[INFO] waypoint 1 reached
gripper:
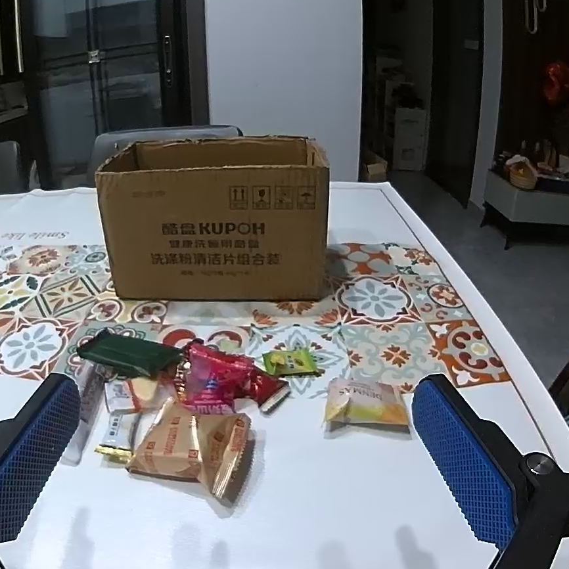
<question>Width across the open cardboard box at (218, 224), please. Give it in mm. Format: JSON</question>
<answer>{"value_mm": 232}</answer>
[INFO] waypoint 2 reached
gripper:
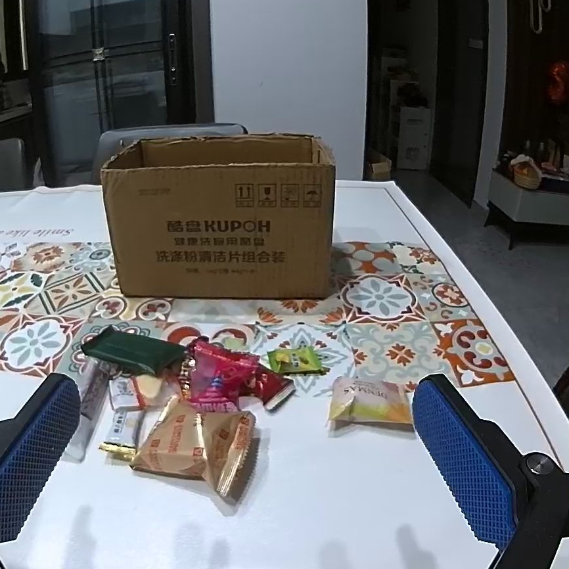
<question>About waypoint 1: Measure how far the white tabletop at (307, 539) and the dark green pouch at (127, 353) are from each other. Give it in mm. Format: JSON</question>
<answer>{"value_mm": 219}</answer>
